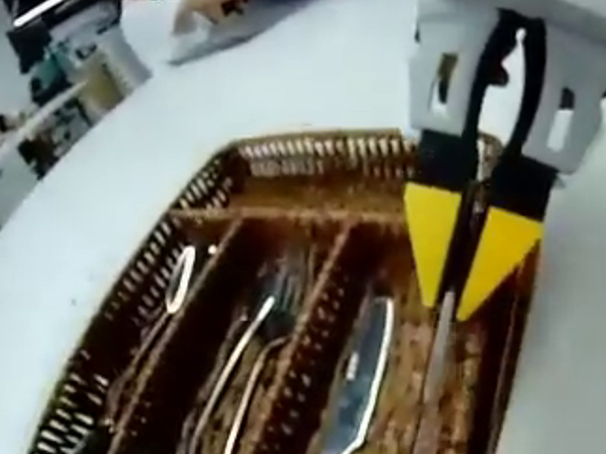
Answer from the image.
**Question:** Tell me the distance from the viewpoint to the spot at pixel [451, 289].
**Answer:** 5.8 in

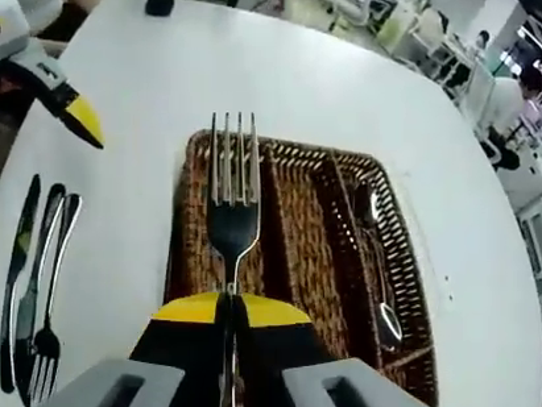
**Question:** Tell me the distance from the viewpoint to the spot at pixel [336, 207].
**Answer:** 12.5 in

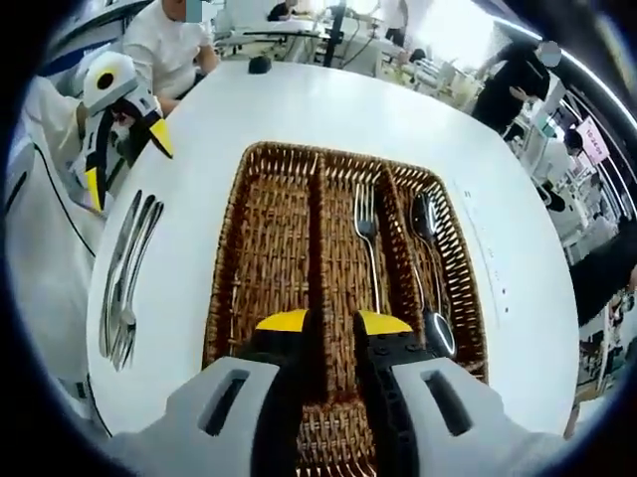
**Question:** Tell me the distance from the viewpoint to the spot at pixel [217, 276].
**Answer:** 5.4 in

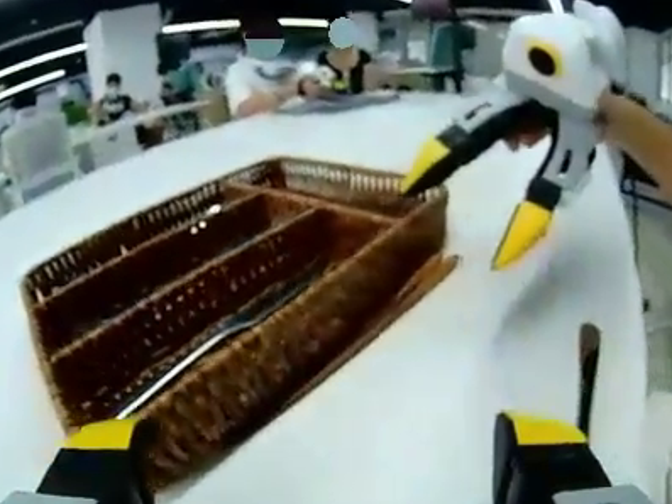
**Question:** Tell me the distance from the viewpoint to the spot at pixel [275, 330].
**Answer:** 7.1 in

